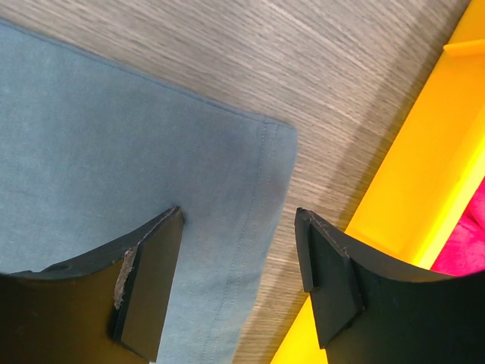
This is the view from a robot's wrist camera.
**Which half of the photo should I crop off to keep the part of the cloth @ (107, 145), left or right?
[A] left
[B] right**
[B] right

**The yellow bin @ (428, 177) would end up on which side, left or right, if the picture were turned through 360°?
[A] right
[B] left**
[A] right

